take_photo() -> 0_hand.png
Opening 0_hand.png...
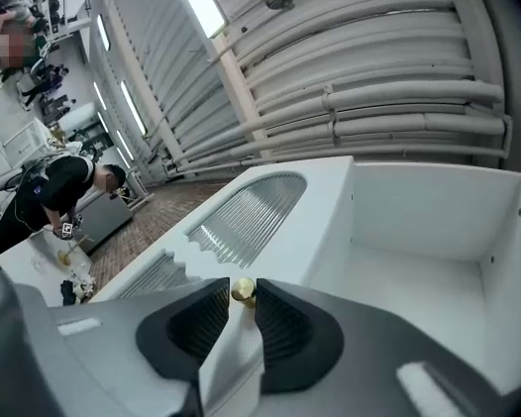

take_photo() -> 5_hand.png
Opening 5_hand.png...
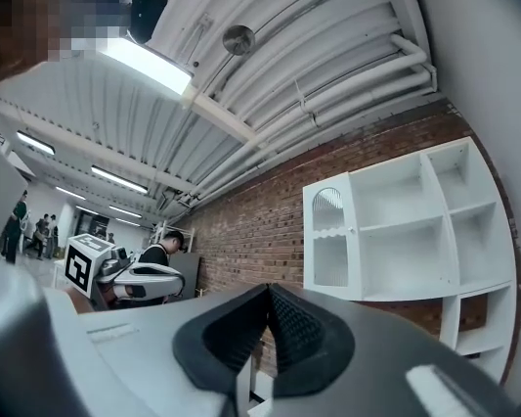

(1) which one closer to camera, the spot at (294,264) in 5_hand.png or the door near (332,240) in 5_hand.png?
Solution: the door near (332,240) in 5_hand.png
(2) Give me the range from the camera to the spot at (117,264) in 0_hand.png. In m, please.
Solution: 0.852 m
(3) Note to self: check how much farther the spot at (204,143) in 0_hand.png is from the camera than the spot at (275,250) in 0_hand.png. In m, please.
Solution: 1.288 m
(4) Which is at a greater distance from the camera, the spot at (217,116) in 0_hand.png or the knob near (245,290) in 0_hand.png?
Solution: the spot at (217,116) in 0_hand.png
